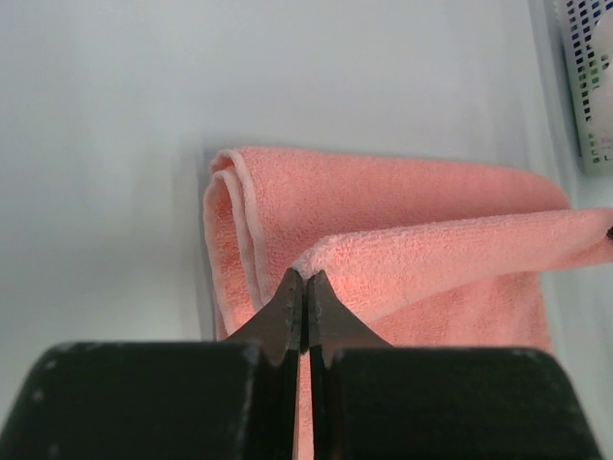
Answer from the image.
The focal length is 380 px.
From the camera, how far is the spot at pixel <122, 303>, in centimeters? 19.2 cm
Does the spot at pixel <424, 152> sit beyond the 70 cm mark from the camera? No
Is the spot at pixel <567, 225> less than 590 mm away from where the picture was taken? Yes
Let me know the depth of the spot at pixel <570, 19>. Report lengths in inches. 18.5 in
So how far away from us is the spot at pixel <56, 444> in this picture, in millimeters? 30 mm
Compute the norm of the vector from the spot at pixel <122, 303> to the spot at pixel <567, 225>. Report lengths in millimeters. 294 mm
